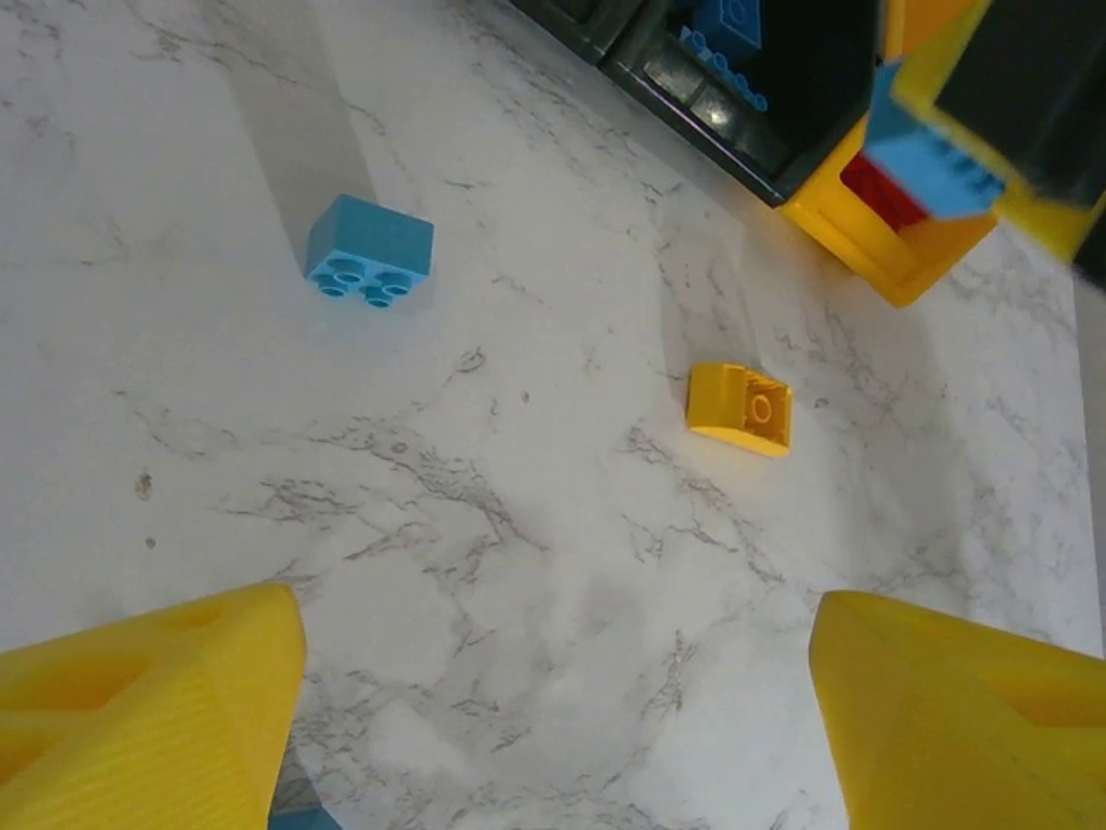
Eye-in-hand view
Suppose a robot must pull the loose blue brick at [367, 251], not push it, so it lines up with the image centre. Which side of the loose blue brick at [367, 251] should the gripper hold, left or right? right
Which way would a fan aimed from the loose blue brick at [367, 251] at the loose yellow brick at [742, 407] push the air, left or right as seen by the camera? right
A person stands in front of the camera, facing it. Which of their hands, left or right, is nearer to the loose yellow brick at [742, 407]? left
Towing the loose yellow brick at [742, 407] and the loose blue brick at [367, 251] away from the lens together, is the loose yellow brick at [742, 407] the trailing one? no
